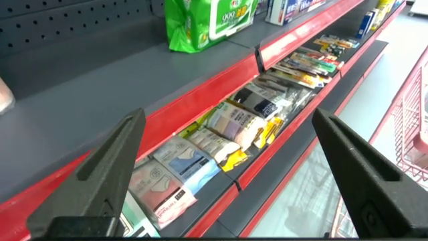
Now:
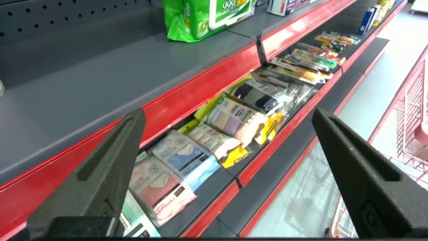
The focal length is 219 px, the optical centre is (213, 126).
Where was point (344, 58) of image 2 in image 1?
[343, 62]
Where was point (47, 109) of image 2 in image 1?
[55, 120]
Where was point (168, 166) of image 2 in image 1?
[169, 170]
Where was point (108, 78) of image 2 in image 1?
[112, 89]
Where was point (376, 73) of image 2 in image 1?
[375, 75]
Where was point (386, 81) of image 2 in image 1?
[385, 83]
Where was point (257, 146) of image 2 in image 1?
[257, 149]
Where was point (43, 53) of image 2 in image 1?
[50, 63]
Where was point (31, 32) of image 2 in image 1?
[38, 43]
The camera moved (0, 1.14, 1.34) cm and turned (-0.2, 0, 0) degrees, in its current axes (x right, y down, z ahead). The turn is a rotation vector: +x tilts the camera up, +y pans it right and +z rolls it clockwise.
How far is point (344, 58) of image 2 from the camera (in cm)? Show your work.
Match in image 1: (343, 62)
Lens distortion: small
With the camera's turn undone = (343, 62) rotated by (0.2, 0, 0) degrees = (343, 61)
Disparity in y = 61 - 58 = 3 px, too small to triangulate
Depth ≈ 114.6 cm
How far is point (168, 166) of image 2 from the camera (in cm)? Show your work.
Match in image 1: (169, 170)
Lens distortion: small
With the camera's turn undone = (169, 170) rotated by (0.2, 0, 0) degrees = (169, 169)
Disparity in y = 169 - 166 = 3 px, too small to triangulate
Depth ≈ 64.6 cm
